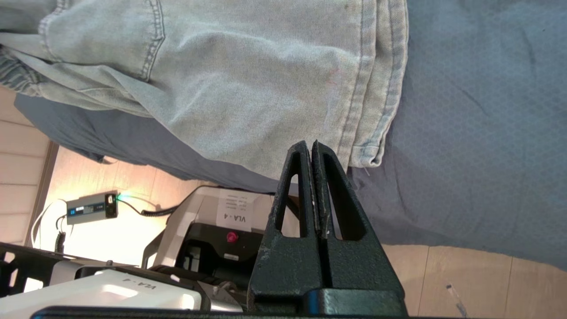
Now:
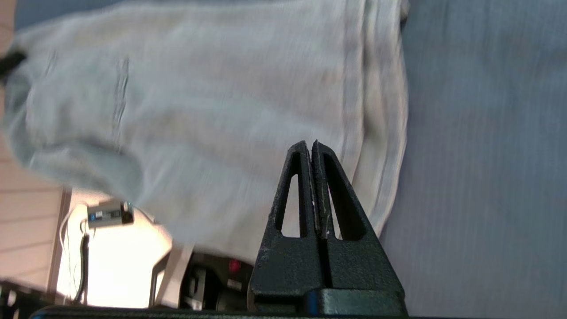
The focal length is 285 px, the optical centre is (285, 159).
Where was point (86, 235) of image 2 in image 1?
[62, 232]
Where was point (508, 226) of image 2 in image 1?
[485, 118]
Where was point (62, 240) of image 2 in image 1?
[34, 239]
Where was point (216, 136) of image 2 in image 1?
[251, 59]
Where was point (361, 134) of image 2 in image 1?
[374, 49]
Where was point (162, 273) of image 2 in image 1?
[154, 254]
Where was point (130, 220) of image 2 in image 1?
[113, 215]
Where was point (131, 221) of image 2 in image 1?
[114, 215]
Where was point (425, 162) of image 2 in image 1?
[421, 75]
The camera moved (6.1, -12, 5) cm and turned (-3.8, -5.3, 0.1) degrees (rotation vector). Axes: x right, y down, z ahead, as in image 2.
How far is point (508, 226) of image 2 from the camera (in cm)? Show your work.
Match in image 1: (485, 118)
Lens distortion: small
Without the rotation = (485, 118) rotated by (3.8, 5.3, -0.1) degrees = (530, 94)
Shift in y = 94 - 226 = -132 px
Pixels from centre = 94 - 159 = -65 px
Depth = (focal length × move down - pixels from centre × move ahead) / shift = (285 × (-12) - (-65) × 5) / (-132) = (-3420 - (-325)) / (-132) = -3095 / (-132) = 23.4 cm
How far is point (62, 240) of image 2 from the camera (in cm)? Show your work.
Match in image 1: (34, 239)
Lens distortion: too large to triangulate
Depth by eye ≈ 145.0 cm
